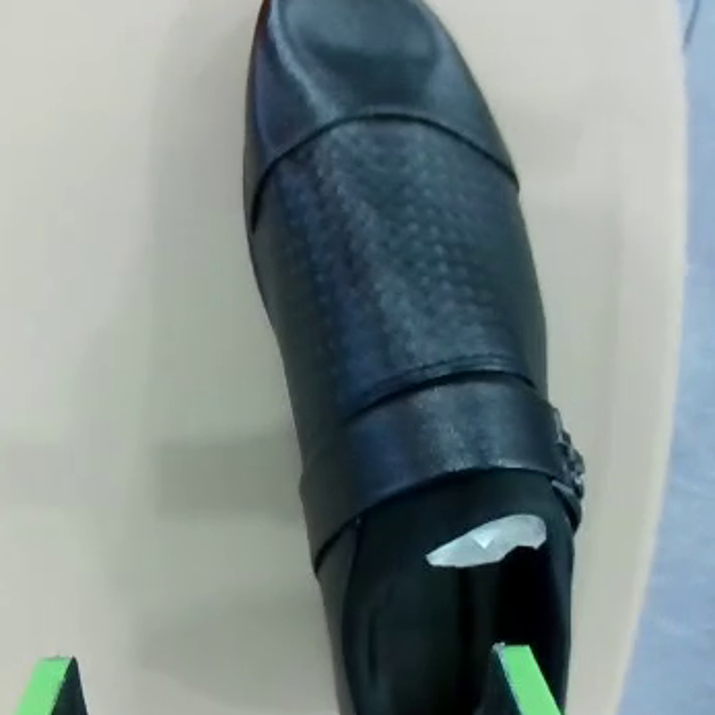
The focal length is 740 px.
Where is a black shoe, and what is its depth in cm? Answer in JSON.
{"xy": [386, 233], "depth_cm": 18.4}
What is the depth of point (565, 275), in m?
0.242
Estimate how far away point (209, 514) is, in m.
0.258
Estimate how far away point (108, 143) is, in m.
0.223
